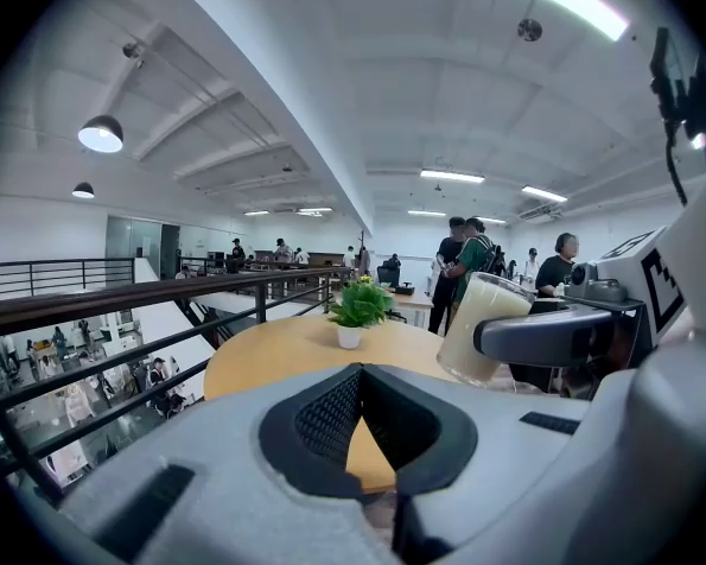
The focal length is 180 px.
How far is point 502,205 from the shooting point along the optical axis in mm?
4528

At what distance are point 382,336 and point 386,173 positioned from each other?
4318 mm

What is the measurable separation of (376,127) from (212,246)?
19.754ft

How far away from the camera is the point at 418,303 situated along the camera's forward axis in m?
1.673

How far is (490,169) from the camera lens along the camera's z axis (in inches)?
119.94

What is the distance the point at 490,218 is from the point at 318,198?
5869 millimetres

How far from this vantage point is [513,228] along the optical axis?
493.5 cm

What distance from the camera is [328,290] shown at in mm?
2330

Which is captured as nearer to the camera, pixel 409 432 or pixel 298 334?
pixel 409 432

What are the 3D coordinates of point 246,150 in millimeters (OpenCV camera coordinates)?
(-2356, -2855, 3041)

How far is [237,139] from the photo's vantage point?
8.748 ft

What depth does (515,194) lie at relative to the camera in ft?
11.987

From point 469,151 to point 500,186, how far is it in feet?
6.008

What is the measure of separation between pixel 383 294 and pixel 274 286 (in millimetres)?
3927

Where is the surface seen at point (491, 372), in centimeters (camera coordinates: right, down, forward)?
(10.4, 6.9, 10.6)

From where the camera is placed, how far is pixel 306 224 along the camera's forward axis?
19.861ft

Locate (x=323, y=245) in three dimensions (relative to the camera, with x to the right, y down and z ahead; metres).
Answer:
(-1.024, -1.283, 6.035)

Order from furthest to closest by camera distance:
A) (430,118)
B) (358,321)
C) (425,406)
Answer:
(430,118)
(358,321)
(425,406)

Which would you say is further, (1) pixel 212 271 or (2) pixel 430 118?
(1) pixel 212 271

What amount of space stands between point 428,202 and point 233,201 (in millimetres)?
6790

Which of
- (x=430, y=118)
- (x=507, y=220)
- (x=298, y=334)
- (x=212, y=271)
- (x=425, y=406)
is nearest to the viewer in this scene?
(x=425, y=406)

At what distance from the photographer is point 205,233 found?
4919 mm

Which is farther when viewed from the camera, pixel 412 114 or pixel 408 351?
pixel 412 114
